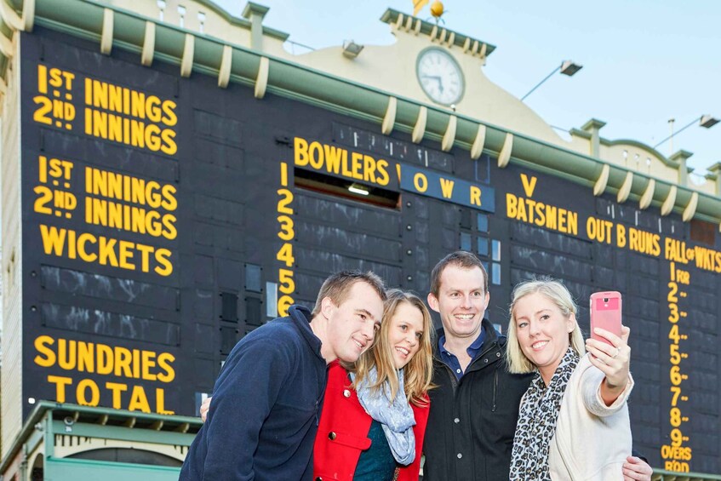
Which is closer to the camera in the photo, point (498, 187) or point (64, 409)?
point (64, 409)

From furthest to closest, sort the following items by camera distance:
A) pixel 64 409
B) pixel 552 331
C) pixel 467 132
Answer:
pixel 467 132, pixel 64 409, pixel 552 331

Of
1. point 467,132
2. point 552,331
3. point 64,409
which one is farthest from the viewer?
point 467,132

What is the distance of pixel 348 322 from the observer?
4.52 m

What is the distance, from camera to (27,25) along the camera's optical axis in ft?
52.0

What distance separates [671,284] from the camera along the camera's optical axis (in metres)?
23.6

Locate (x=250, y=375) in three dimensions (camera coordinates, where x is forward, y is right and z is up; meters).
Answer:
(4.12, -0.45, -0.55)

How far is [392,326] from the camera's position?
5.01 meters

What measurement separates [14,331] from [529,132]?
12.5 m

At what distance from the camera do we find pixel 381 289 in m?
4.64

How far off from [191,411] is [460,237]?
668cm

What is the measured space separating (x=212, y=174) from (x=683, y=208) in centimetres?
1314

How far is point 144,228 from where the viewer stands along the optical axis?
16.1 metres

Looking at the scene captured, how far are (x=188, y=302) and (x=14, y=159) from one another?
361cm

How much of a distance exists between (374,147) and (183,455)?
22.1 feet

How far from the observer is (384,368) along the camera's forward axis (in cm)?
493

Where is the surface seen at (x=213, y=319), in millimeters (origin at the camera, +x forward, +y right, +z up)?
(16297, -2369, -1273)

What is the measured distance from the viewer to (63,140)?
15.7m

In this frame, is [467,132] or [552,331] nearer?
[552,331]

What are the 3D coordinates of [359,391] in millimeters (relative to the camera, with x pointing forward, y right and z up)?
(4883, -4, -726)

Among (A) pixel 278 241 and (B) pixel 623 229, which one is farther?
(B) pixel 623 229

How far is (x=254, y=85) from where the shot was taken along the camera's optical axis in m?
18.2

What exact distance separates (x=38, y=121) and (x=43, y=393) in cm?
415
